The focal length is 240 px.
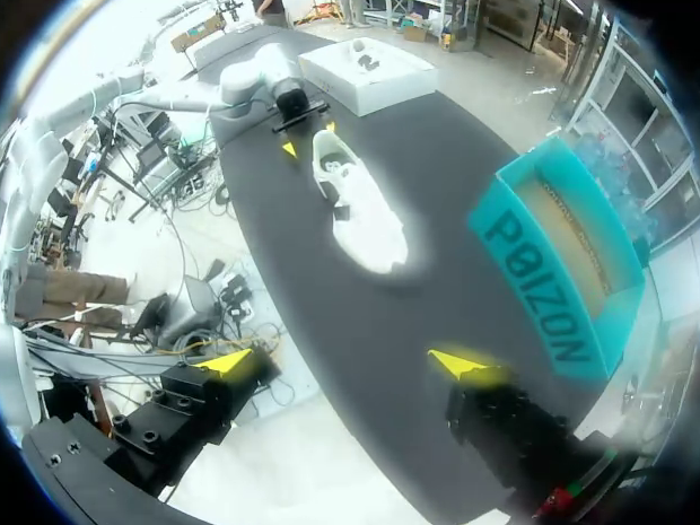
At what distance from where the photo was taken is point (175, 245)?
1.433 m

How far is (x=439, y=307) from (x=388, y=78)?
0.566 meters

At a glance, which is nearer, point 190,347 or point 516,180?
point 516,180

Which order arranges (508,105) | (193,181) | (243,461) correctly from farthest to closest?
(193,181) → (243,461) → (508,105)

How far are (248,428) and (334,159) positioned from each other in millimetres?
1361

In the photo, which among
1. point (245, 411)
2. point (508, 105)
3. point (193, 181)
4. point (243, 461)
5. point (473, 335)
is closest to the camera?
point (473, 335)

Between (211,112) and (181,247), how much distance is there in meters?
1.271

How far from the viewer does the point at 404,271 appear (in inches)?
16.68

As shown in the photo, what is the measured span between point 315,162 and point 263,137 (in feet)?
0.964

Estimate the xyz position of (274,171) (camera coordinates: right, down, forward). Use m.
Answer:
(-0.181, -0.223, 0.530)

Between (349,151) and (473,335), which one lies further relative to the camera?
(349,151)

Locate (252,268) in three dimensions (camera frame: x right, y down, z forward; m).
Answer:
(-0.505, 0.027, 1.164)

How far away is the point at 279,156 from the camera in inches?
21.46

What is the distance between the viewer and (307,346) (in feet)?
1.318

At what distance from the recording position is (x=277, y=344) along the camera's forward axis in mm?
1042

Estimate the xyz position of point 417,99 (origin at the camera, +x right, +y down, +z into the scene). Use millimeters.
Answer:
(203, -485, 571)

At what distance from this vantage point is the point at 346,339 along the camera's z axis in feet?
1.309

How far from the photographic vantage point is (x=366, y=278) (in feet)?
1.404

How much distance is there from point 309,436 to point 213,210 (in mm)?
1559

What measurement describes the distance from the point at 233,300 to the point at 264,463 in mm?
972

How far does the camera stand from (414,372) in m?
0.369

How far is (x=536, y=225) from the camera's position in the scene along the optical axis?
26.4 centimetres
